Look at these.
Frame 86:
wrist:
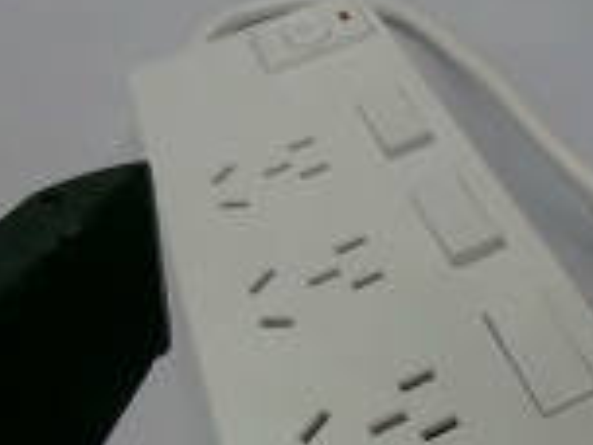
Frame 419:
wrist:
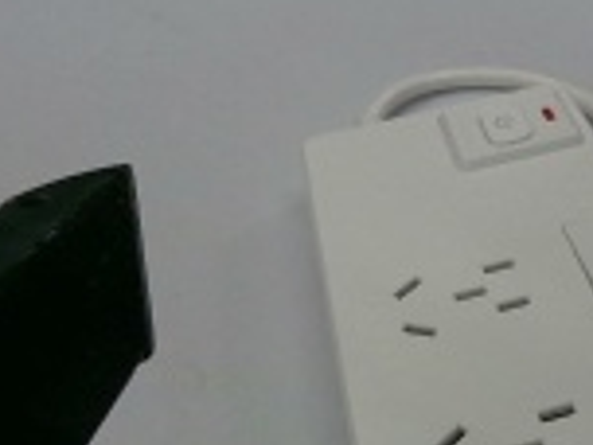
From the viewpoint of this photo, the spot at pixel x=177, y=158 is 12.1 inches away.
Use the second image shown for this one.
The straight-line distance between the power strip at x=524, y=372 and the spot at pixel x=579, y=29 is 7.1 inches.
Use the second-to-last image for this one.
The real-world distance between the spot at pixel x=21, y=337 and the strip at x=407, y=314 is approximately 5.1 inches.
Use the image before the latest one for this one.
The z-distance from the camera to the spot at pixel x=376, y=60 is 10.4 inches.
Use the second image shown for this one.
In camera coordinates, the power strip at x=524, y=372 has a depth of 7.3 inches.
